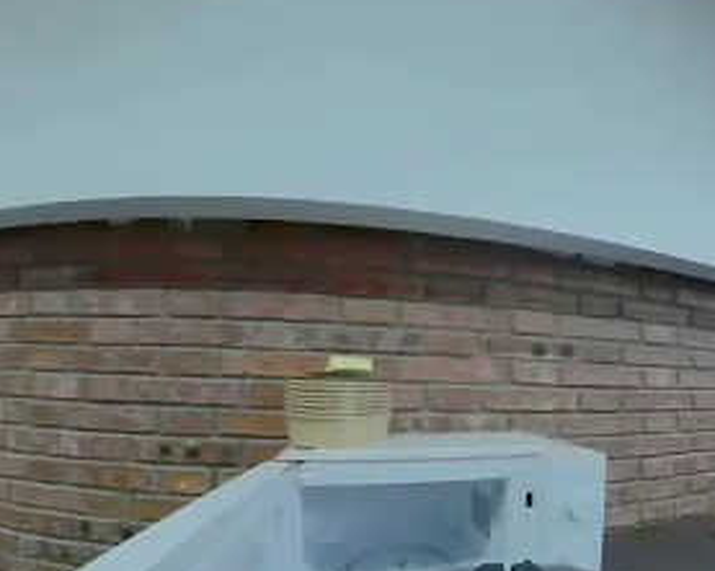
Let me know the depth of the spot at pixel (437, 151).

around 748 mm

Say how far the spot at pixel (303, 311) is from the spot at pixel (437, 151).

around 404 mm

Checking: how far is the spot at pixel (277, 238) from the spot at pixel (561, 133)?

around 637 mm

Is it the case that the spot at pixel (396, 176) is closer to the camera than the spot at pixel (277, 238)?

yes

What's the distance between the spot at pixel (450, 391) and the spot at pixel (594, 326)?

around 382 mm

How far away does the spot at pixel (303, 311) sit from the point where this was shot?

around 811 mm

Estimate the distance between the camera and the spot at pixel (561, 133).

around 763 mm

